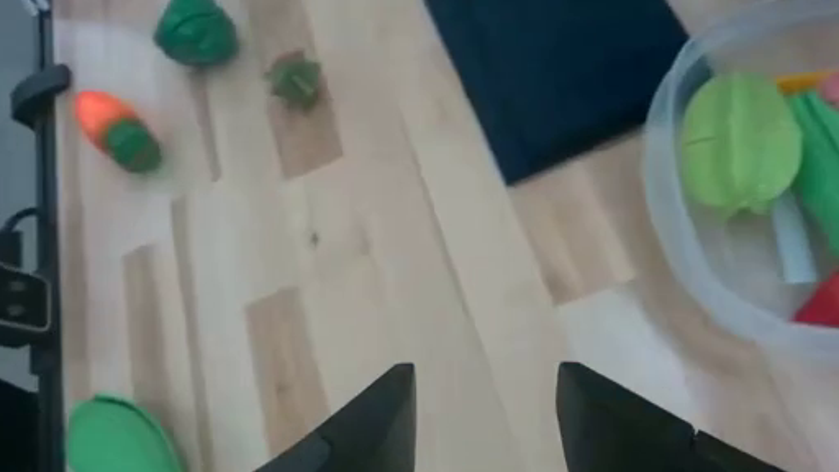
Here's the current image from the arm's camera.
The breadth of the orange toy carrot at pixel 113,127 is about 3.5 cm.
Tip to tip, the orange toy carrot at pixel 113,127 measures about 8.0 cm.
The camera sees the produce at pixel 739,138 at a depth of 23.6 cm.
